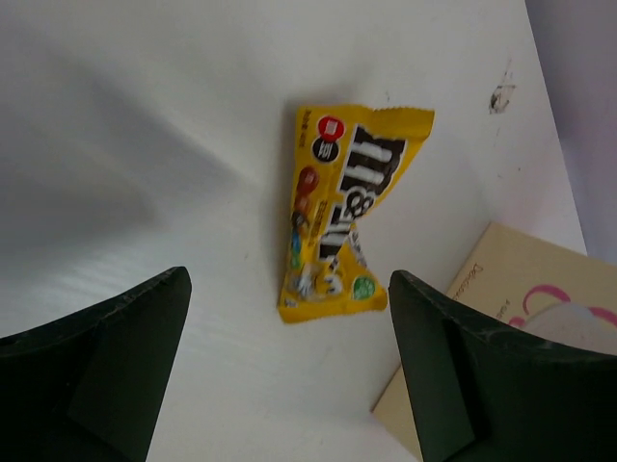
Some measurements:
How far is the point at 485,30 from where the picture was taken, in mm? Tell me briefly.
The z-distance from the camera to the point at 485,30 is 256mm.
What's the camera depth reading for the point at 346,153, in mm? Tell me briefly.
The point at 346,153 has a depth from the camera of 187mm.
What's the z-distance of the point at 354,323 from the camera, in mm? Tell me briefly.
From the viewpoint of this photo, the point at 354,323 is 284mm away.
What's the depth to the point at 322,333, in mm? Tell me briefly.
In camera coordinates, the point at 322,333 has a depth of 265mm.
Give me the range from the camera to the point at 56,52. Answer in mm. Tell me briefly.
The point at 56,52 sits 129mm from the camera.
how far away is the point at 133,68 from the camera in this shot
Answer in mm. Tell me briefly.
Relative to the camera, the point at 133,68 sits at a depth of 143mm.
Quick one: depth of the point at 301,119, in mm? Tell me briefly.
The estimated depth of the point at 301,119 from the camera is 188mm.
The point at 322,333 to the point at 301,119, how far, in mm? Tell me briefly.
Between the point at 322,333 and the point at 301,119, the distance is 149mm.
